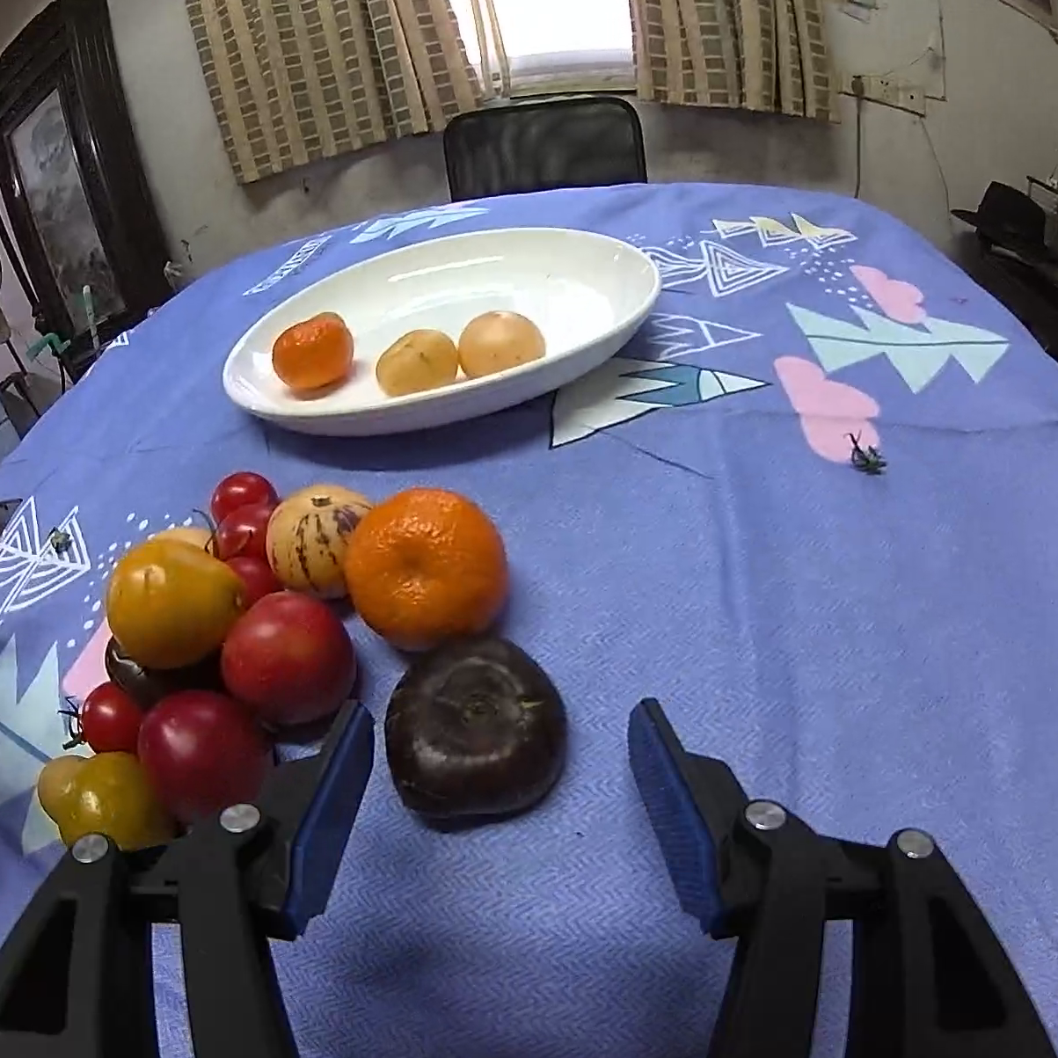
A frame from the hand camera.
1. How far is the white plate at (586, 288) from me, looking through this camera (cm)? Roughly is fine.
31 cm
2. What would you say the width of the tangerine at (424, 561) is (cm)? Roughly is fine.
4 cm
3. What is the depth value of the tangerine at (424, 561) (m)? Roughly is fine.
0.14 m
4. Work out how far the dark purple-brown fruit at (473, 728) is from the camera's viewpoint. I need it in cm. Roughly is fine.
12 cm
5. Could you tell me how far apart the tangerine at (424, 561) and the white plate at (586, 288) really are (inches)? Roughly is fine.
10 in
